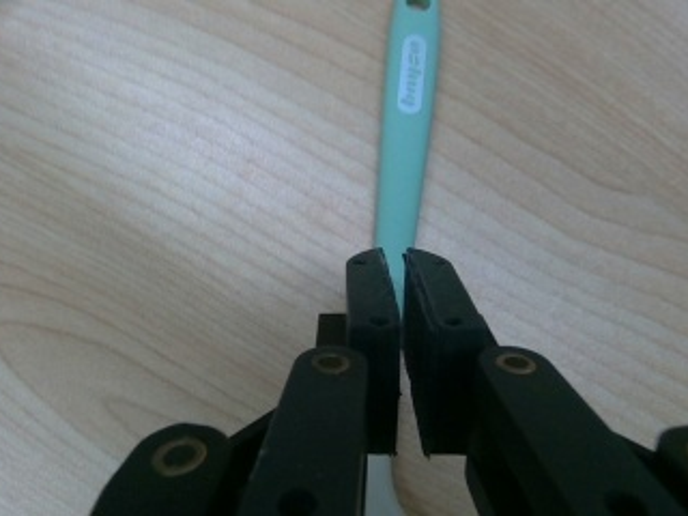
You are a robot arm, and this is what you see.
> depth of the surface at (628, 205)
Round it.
14 centimeters
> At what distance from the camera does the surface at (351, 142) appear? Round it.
14 centimeters
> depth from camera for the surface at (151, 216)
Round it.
14 centimeters
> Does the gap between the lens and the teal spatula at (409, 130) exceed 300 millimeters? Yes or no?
No
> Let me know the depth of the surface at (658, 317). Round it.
14 centimeters
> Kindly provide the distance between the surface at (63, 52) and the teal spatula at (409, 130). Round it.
11 centimeters
